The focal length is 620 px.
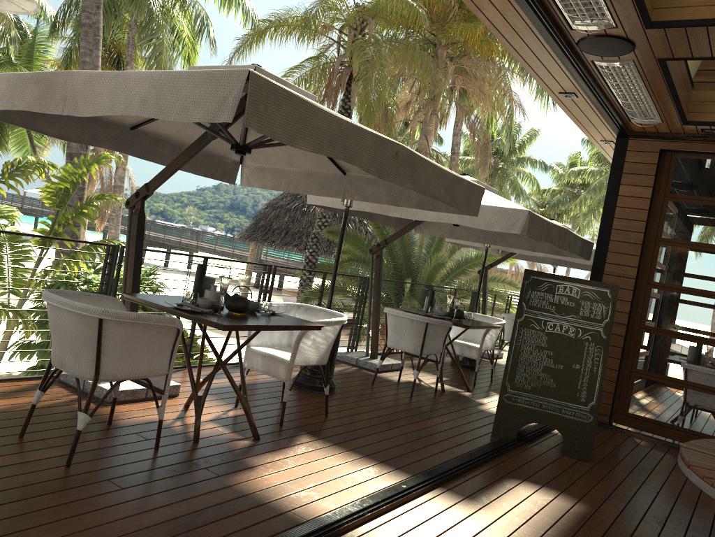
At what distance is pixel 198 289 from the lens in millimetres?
3994

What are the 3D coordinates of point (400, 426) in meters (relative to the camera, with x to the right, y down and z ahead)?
(0.33, 1.32, 4.81)

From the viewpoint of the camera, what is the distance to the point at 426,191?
361cm

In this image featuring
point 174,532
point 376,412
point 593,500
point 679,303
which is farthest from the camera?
point 679,303

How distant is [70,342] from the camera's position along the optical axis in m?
3.04

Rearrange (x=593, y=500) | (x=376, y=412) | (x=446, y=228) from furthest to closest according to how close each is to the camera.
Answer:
(x=446, y=228)
(x=376, y=412)
(x=593, y=500)

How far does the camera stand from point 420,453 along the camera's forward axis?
422cm

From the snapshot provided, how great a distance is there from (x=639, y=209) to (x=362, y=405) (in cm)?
348

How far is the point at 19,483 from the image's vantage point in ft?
8.90

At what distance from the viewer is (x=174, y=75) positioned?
2569 millimetres

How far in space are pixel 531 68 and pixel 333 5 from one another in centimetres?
780

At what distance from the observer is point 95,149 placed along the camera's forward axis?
2531 cm

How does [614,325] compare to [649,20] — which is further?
[614,325]

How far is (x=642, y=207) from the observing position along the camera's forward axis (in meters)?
6.25

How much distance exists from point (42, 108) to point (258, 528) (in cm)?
228

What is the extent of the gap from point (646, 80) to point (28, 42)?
33.4 meters

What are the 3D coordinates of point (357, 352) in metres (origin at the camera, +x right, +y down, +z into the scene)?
(0.00, 1.15, 7.47)

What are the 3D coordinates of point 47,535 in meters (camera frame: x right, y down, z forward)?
(-1.18, 1.05, 2.34)

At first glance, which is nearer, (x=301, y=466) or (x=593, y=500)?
(x=301, y=466)

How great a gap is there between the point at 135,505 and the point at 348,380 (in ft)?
11.7

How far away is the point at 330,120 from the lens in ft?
9.12

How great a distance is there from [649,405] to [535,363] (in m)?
1.91

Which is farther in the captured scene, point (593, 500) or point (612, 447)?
point (612, 447)
